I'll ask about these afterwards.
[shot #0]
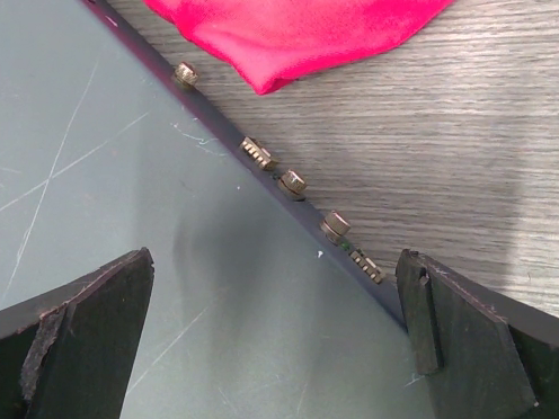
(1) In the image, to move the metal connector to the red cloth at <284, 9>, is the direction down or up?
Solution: up
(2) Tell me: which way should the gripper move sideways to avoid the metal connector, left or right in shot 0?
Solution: left
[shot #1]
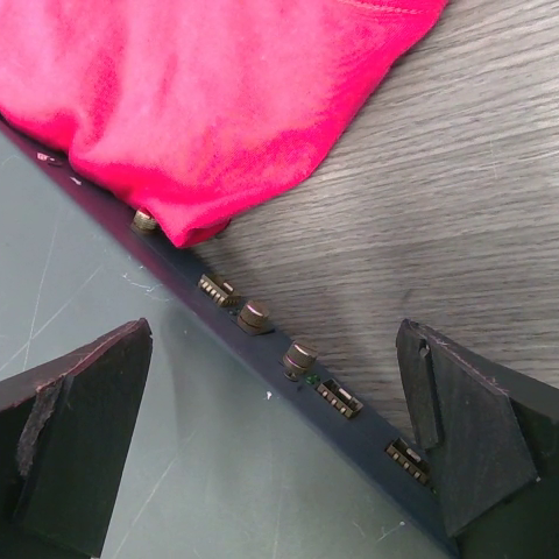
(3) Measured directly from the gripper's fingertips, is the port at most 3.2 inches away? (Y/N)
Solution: Y
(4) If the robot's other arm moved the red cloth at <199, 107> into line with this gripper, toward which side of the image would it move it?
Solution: right
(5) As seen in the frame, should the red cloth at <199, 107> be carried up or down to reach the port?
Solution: down
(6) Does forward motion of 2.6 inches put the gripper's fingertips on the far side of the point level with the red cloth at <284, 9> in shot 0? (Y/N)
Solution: N
